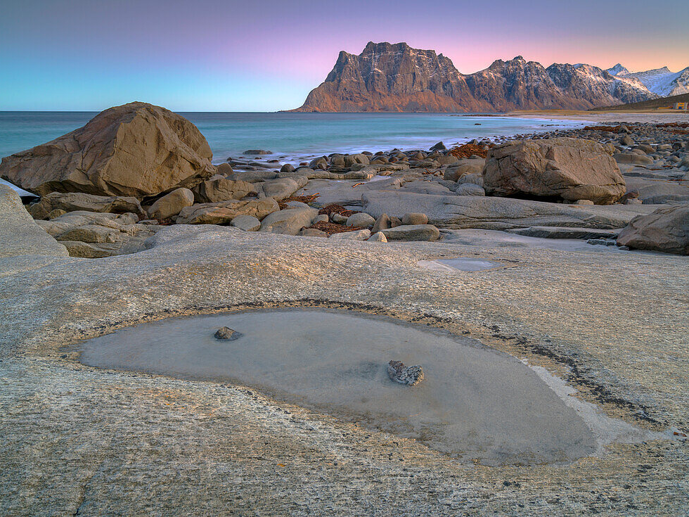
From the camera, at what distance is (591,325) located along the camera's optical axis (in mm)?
2306

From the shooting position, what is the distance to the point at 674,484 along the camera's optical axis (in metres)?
1.27

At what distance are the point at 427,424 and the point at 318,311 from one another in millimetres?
1167

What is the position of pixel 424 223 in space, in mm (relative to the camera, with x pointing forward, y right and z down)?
(5975, 1064, -468)

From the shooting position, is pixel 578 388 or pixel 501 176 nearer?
pixel 578 388

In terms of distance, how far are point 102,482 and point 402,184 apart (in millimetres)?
8957

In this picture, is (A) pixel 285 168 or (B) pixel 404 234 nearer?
(B) pixel 404 234

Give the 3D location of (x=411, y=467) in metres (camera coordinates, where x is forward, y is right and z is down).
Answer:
(1.35, 0.20, 0.63)

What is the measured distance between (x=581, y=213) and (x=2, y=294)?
19.0ft

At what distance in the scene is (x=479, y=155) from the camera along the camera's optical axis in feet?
52.7

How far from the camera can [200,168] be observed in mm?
8731

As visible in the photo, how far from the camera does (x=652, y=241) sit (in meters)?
4.02

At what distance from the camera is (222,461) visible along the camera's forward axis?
1.33 metres

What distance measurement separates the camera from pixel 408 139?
31660mm

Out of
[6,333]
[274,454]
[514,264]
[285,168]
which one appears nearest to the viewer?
[274,454]

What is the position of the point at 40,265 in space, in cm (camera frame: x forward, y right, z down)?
(338, -224, 5)

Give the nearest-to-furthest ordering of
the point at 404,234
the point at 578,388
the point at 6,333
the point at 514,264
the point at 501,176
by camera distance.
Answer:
the point at 578,388, the point at 6,333, the point at 514,264, the point at 404,234, the point at 501,176

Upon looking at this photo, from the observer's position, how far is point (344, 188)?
33.0 feet

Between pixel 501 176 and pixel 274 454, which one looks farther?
pixel 501 176

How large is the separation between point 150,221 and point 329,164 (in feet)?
30.0

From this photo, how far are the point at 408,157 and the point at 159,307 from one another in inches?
652

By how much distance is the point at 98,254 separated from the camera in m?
5.45

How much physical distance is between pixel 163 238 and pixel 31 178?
5460 mm
